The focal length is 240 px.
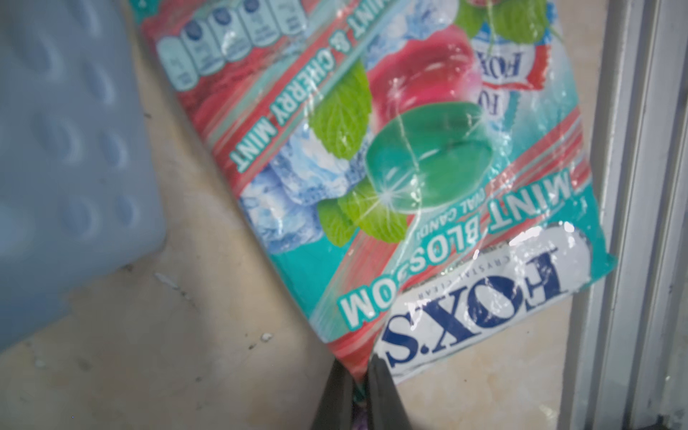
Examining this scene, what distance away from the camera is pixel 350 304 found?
0.262 ft

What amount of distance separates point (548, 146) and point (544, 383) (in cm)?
11.6

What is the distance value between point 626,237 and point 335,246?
0.15 metres

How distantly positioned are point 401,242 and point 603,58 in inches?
4.63

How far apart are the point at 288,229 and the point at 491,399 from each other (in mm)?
130

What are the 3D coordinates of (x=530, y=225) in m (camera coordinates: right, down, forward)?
(0.066, 0.000, 0.089)

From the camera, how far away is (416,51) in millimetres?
70

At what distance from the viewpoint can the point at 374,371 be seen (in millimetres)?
80

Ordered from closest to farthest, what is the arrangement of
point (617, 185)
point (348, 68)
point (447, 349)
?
1. point (348, 68)
2. point (447, 349)
3. point (617, 185)

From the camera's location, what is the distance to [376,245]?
79 mm

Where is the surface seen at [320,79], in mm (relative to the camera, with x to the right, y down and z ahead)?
(-9, -38, 67)

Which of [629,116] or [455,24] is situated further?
[629,116]

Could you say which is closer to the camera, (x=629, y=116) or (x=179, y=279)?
(x=179, y=279)

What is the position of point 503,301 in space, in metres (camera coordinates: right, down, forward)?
(0.057, 0.027, 0.091)

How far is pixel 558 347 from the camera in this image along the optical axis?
0.406ft

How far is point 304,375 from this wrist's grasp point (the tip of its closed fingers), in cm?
2.3

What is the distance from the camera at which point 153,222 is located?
0.247ft

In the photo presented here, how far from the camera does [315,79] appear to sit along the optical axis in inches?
2.64

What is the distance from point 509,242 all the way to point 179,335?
126mm

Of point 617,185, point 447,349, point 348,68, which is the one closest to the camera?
point 348,68

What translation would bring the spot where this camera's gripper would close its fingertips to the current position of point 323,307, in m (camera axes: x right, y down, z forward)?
(-0.009, -0.025, -0.016)

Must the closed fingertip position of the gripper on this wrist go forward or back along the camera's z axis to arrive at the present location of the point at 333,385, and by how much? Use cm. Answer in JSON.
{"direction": "back", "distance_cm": 2.1}

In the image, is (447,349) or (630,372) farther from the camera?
(630,372)

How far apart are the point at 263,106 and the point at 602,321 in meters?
0.18

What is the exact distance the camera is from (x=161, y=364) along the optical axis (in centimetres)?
8.9

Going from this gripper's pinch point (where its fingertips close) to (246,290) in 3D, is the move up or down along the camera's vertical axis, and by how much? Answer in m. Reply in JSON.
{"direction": "up", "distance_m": 0.027}

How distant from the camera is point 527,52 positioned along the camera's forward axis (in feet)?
0.26
